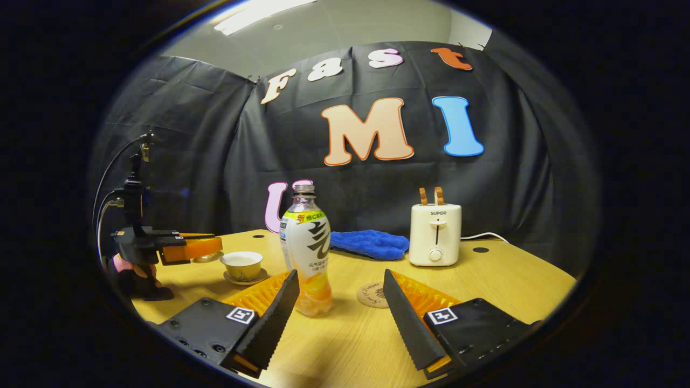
Tell me how far into the scene the point at x=250, y=83 sits, measured from the camera. No need to be exact. 38 inches
Which is more close to camera, the point at x=425, y=99 or the point at x=347, y=89? The point at x=425, y=99
From the camera's point of view, is the toaster or the point at x=487, y=178 farther away? The point at x=487, y=178
